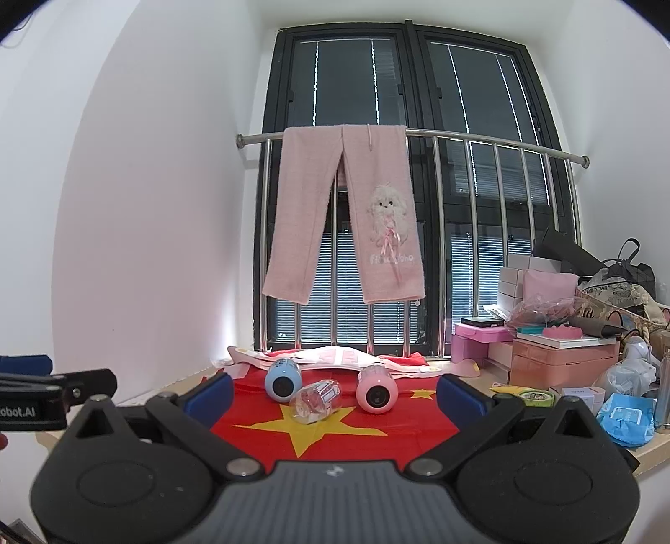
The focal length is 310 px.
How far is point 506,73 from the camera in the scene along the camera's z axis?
1.141m

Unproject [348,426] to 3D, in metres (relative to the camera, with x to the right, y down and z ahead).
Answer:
(0.018, 0.212, 0.506)

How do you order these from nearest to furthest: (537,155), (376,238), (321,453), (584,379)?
(321,453), (584,379), (376,238), (537,155)

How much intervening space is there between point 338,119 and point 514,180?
2.642 feet

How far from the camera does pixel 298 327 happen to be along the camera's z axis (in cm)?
110.3

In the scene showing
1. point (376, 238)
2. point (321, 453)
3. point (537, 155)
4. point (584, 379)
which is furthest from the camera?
point (537, 155)

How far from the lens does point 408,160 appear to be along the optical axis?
1.017 meters

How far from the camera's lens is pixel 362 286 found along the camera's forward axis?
101.3cm

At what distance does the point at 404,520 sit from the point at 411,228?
1015 mm

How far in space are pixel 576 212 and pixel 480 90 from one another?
2.459 ft

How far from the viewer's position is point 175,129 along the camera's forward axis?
0.662 m

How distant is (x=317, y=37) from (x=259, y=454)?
6.004 ft

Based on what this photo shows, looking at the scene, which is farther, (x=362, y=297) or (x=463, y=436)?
(x=362, y=297)

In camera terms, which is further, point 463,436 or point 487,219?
point 487,219

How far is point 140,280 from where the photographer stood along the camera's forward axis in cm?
60.4

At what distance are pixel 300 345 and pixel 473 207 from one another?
2.679 feet

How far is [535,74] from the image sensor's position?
1095 millimetres

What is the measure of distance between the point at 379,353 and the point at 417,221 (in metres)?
0.518

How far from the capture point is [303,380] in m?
0.760

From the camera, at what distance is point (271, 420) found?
52.1 centimetres

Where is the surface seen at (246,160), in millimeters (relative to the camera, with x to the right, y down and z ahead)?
(-392, -609, 1193)

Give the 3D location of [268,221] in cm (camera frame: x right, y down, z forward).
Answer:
(-26.4, -30.8, 113.0)
